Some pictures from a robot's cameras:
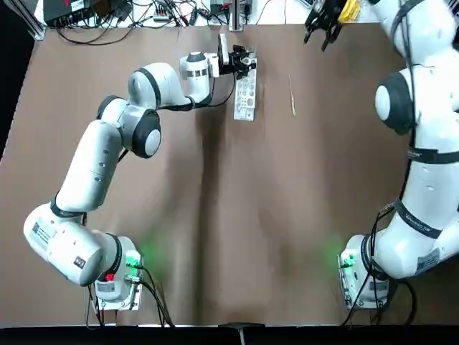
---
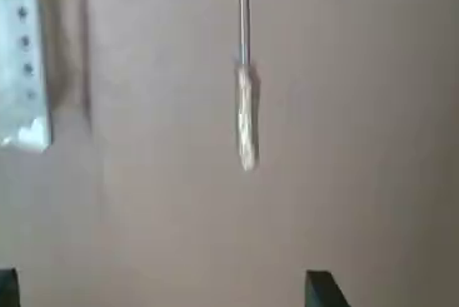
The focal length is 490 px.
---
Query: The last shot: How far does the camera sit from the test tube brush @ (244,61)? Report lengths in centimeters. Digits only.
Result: 38.1
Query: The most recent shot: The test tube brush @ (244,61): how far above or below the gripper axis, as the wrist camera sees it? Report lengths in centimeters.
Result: up 6.2
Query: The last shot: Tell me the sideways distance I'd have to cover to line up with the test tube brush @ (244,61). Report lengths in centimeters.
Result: right 4.8
